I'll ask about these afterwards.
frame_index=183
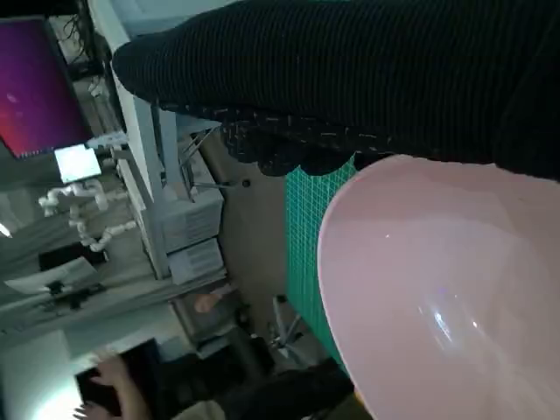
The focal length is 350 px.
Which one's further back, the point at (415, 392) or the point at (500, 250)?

The point at (415, 392)

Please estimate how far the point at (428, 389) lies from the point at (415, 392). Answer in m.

0.008 meters

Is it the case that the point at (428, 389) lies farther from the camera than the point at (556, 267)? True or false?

True

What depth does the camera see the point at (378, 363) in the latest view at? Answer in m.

0.218 meters

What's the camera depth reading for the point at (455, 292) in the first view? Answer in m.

0.210 meters

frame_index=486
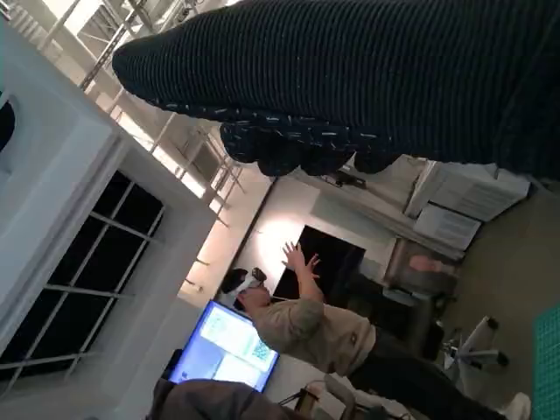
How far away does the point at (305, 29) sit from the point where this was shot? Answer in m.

0.069 meters

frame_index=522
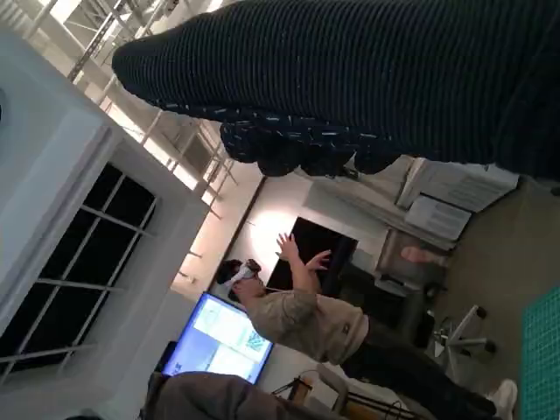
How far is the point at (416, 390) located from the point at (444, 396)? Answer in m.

0.109 meters

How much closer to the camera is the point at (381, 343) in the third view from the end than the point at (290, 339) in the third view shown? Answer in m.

1.301 meters

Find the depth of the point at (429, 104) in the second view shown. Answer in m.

0.064 meters

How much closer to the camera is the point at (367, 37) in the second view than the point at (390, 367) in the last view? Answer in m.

1.381 meters

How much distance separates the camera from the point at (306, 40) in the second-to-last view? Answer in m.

0.068 meters

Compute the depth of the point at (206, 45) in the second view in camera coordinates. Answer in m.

0.078 meters

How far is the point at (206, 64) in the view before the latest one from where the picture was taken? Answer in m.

0.078 meters

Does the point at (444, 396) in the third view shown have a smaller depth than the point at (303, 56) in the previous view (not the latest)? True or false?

False

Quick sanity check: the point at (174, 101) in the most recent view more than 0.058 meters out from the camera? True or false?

True

